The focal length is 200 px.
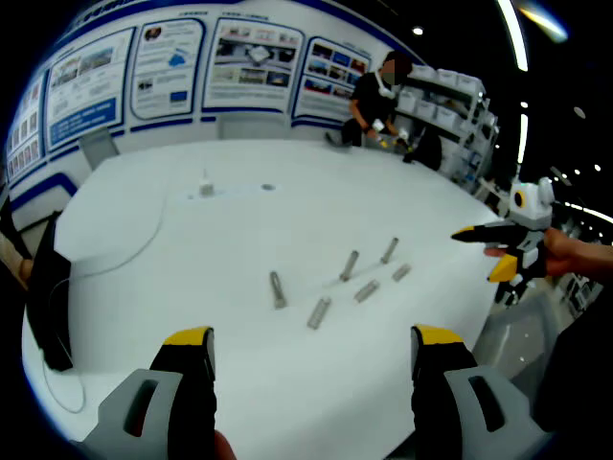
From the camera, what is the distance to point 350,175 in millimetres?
759

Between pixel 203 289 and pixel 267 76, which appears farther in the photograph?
pixel 267 76

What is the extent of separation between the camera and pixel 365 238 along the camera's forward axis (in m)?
0.443

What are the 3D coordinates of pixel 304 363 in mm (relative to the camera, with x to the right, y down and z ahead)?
(-7, 154, 209)

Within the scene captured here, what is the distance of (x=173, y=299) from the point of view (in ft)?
0.755

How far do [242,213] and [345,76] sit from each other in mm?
2543

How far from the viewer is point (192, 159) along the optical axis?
626 mm

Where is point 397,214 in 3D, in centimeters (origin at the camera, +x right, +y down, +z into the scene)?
(26.6, -6.3, 58.1)

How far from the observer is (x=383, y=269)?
1.217 ft

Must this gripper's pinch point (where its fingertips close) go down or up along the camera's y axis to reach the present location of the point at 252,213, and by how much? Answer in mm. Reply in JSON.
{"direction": "up", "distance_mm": 105}

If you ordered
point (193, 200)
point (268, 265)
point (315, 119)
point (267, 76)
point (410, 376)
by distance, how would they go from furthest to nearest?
point (315, 119), point (267, 76), point (193, 200), point (268, 265), point (410, 376)

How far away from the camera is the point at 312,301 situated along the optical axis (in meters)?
0.287

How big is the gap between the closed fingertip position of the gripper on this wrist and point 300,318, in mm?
155

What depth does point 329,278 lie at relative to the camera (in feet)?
1.076

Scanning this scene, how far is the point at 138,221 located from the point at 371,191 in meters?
0.695

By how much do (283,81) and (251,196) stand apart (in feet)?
6.491

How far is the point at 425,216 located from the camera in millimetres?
632

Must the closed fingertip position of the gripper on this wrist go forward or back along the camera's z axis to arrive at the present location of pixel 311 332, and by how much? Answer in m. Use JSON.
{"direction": "forward", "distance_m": 0.131}

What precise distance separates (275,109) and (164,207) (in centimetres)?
201.9

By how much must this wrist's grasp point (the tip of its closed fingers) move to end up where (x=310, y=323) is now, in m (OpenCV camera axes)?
(-0.002, 0.060, 0.138)

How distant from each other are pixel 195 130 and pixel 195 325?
81.98 inches

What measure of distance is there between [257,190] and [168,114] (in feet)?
5.907

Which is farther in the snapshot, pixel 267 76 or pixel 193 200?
pixel 267 76

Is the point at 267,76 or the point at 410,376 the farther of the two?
the point at 267,76

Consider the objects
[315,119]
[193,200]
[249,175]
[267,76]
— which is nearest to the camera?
[193,200]

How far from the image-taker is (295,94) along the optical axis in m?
1.888

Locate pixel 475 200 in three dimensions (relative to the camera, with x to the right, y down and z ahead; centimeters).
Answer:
(129.3, -26.6, 118.6)
